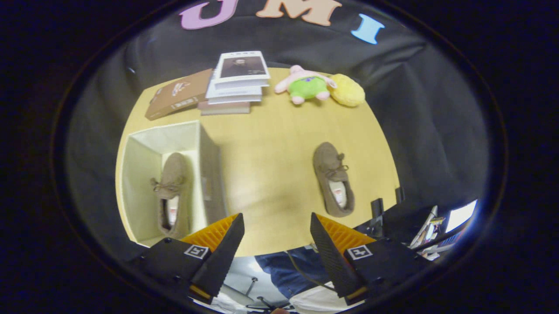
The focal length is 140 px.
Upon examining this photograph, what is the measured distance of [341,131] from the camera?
0.481 metres

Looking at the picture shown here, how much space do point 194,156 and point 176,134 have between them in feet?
0.383

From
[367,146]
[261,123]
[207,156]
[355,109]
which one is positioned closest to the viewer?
[207,156]

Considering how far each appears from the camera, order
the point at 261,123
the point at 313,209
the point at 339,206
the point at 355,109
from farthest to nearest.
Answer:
the point at 355,109, the point at 261,123, the point at 313,209, the point at 339,206

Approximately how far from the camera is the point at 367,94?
0.867 metres

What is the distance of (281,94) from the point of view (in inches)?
19.24

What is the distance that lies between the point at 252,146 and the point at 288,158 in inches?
4.47

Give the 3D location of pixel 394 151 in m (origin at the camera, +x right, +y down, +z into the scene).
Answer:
(0.862, -0.099, 0.862)

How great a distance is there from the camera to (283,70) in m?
0.547

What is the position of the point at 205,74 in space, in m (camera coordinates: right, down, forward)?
(-0.288, -0.373, 0.372)

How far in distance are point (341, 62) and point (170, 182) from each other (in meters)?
0.999

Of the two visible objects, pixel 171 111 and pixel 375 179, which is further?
pixel 375 179

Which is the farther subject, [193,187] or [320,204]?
[320,204]

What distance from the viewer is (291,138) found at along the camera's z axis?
434 mm

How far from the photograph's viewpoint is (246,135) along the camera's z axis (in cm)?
41.0

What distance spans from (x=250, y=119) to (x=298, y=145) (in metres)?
0.180

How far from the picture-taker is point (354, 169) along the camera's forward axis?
44.2cm

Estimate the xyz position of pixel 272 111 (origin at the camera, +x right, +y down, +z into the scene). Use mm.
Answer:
(-34, -199, 455)

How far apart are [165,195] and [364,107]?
82.3 cm

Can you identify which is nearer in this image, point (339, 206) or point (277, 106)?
point (339, 206)

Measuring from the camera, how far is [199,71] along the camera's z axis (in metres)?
0.534

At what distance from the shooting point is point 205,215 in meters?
0.176

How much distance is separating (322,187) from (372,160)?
27.2 cm
